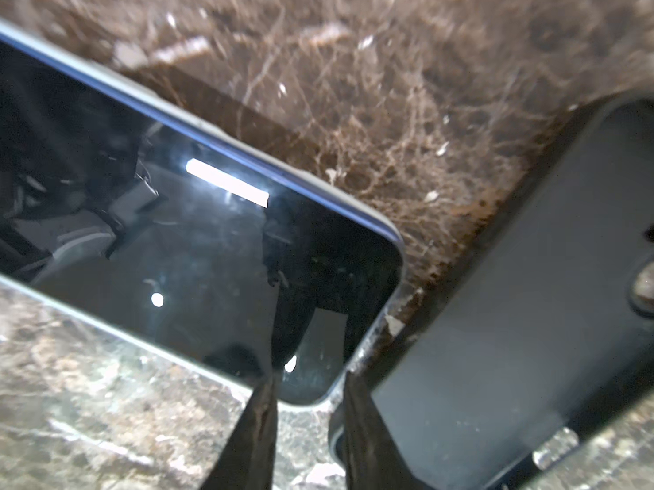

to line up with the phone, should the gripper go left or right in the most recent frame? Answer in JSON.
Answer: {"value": "left"}
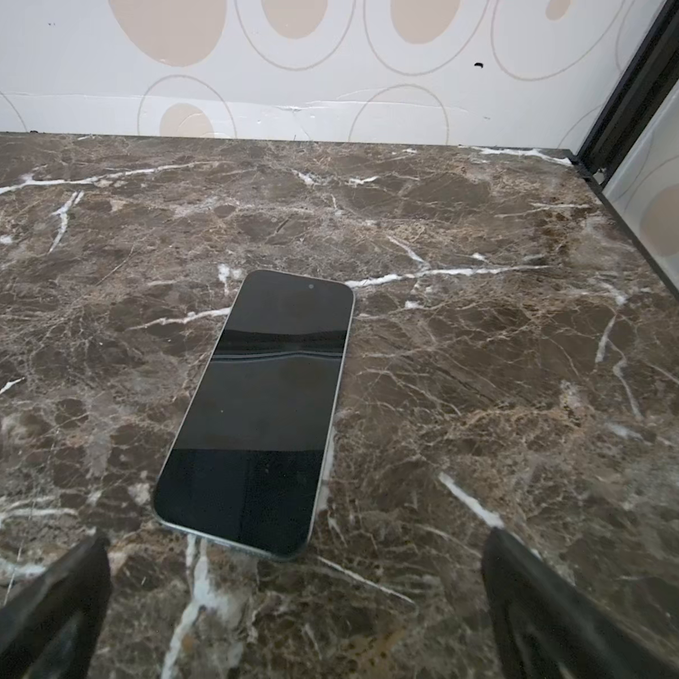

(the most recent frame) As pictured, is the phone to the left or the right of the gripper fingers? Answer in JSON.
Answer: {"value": "left"}
